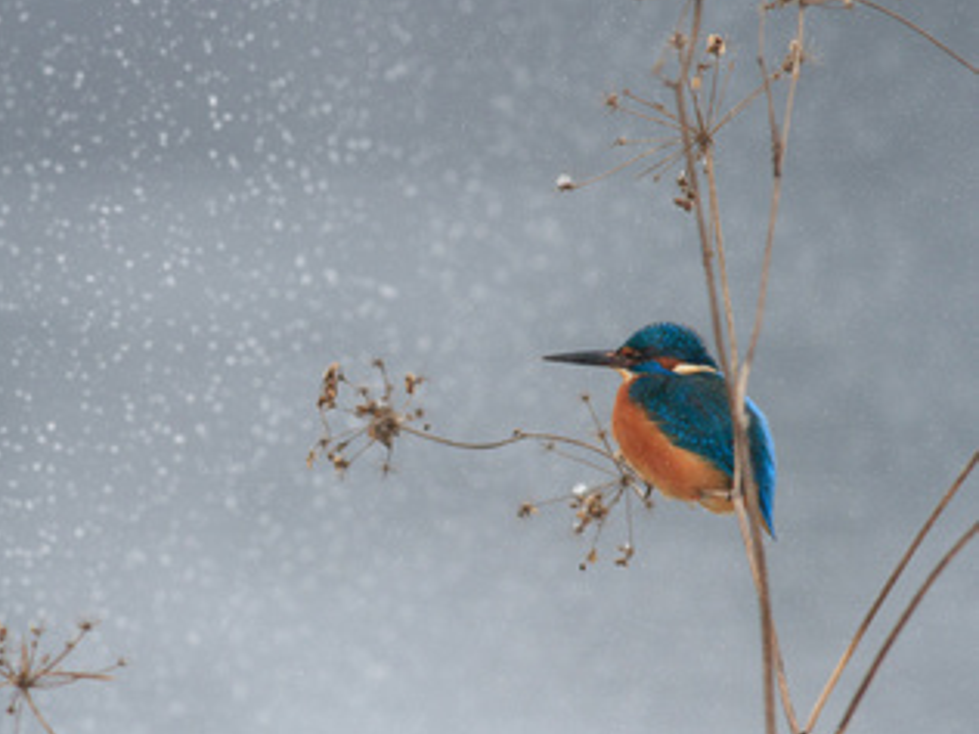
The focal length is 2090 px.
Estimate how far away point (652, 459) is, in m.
0.96
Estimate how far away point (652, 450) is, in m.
0.96
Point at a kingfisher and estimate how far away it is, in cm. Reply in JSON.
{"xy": [680, 419], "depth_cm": 97.2}
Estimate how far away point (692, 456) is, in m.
0.95
